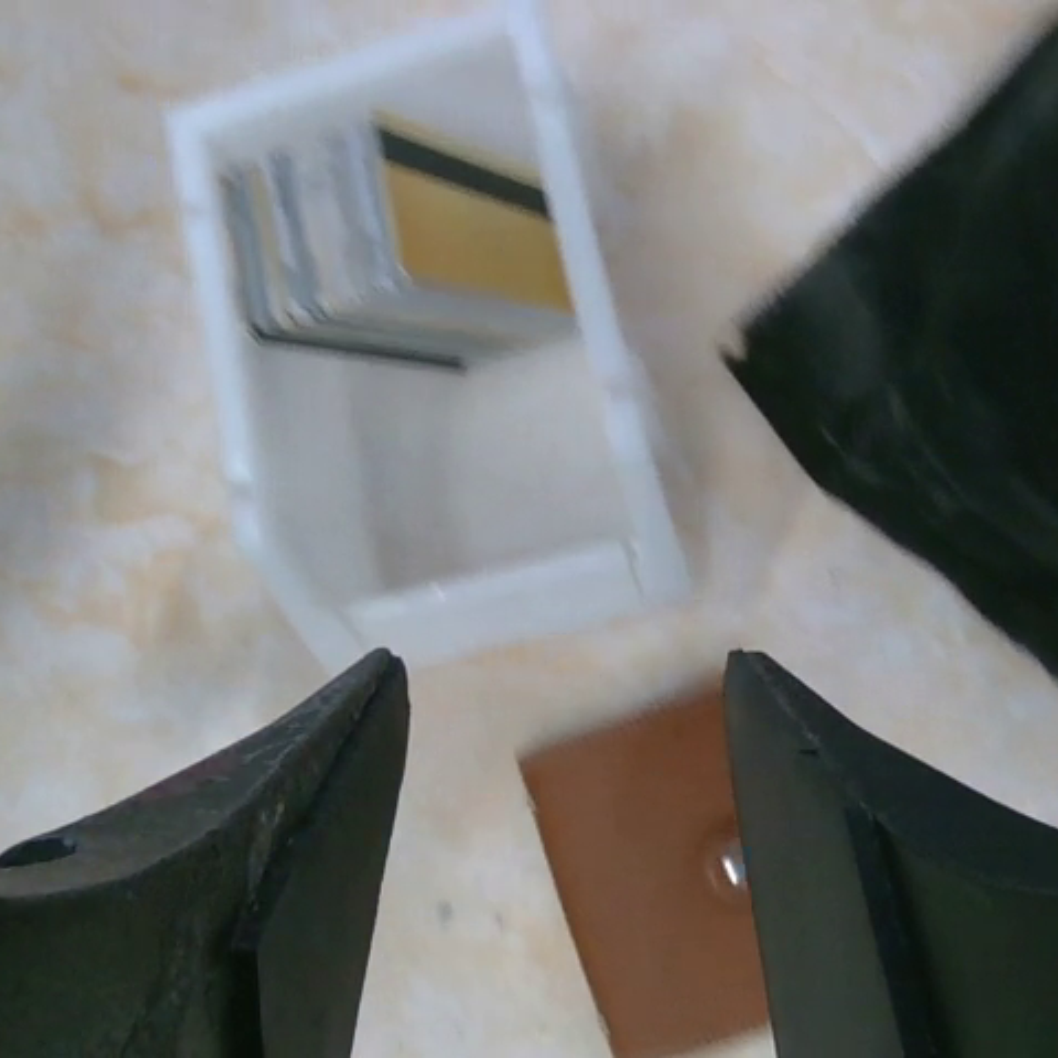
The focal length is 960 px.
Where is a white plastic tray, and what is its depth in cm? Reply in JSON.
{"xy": [446, 497], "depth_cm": 34.3}
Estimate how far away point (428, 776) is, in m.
0.33
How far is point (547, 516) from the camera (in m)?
0.34
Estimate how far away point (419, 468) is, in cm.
34.6
